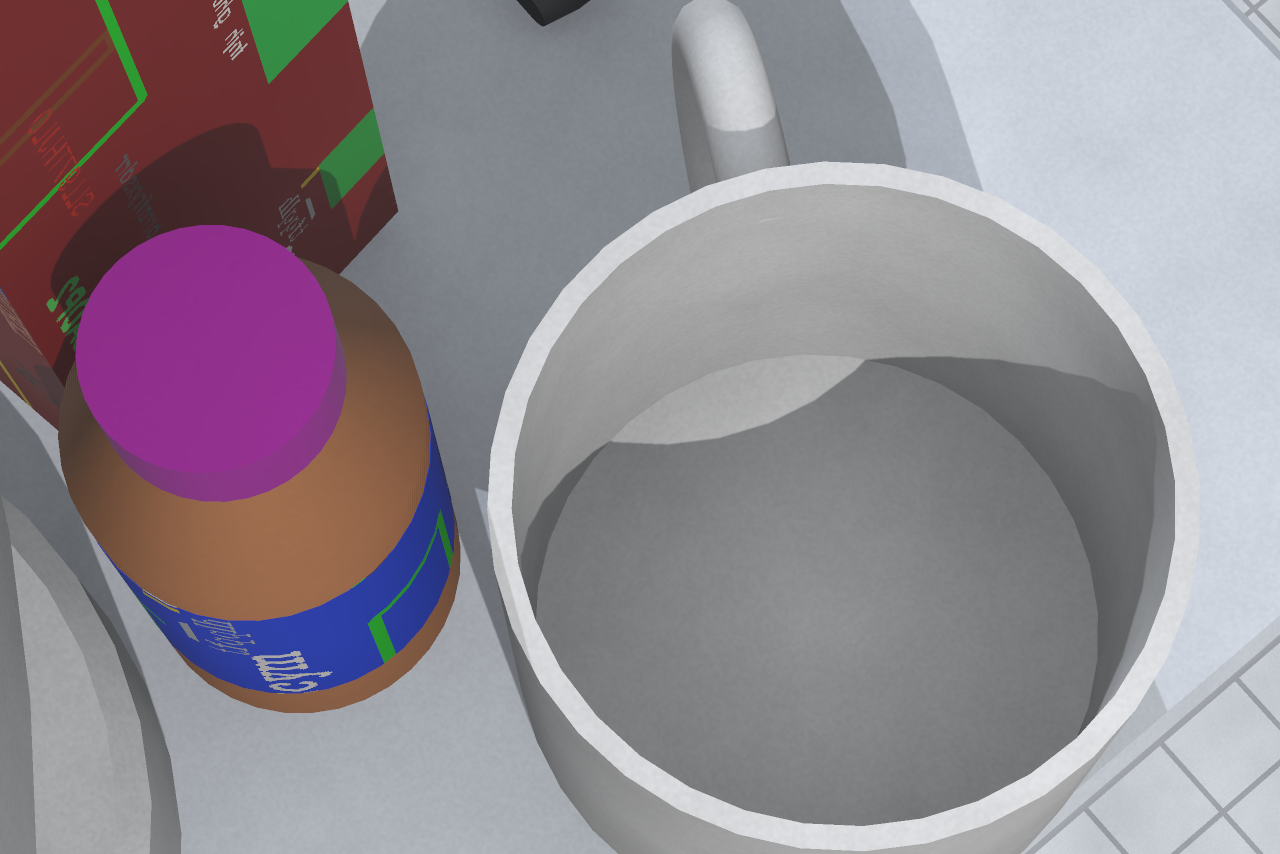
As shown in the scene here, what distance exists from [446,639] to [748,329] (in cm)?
6.3

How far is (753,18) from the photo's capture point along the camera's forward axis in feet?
1.593

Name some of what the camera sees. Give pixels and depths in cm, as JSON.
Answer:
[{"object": "mug", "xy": [833, 504], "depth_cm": 46.0}]

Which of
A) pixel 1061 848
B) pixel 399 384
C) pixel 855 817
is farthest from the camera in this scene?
pixel 1061 848

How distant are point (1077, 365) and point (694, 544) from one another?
7.0 cm

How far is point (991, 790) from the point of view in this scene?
44.8 cm

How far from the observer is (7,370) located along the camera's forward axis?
1.465 ft

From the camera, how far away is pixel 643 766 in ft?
1.236

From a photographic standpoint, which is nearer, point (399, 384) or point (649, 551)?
point (399, 384)

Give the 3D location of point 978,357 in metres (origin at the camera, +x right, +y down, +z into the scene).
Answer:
(0.048, -0.010, 0.444)

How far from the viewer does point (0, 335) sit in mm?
415

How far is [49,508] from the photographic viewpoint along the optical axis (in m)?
0.465

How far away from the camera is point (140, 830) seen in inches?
16.50

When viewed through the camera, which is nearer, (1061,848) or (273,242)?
(273,242)

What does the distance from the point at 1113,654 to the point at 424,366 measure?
11.2cm

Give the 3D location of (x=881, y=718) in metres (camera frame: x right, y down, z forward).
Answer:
(0.035, 0.042, 0.451)

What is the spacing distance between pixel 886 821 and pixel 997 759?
0.060ft

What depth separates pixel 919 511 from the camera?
45.9 centimetres
